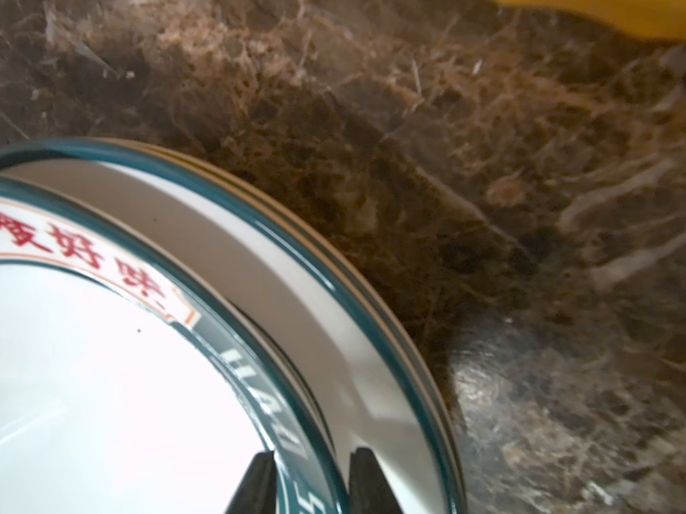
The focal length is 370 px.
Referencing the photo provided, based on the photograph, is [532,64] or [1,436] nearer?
[532,64]

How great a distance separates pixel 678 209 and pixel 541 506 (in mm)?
89

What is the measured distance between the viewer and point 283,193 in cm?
10.6

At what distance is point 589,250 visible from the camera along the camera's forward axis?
94 mm

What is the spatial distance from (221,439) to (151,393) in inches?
1.04

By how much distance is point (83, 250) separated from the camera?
0.077 m

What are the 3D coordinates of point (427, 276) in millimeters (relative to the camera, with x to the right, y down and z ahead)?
(23, 5, 104)

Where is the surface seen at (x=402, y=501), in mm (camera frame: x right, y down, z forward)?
(14, 56, 90)

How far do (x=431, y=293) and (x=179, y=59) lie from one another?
0.095 m

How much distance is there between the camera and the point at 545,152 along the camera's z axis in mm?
89

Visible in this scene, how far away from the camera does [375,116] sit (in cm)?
9.5

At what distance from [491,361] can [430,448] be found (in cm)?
3.6

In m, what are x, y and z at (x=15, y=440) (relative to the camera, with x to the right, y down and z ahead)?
(-0.124, 0.065, 0.126)

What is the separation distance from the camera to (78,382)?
0.114 m

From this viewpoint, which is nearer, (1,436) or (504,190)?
(504,190)

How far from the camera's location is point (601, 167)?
88mm

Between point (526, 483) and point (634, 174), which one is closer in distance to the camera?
point (634, 174)

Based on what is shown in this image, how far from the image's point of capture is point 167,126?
0.351 ft

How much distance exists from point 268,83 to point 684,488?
0.501ft

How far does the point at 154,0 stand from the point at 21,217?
0.214 feet

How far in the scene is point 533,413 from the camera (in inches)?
4.29
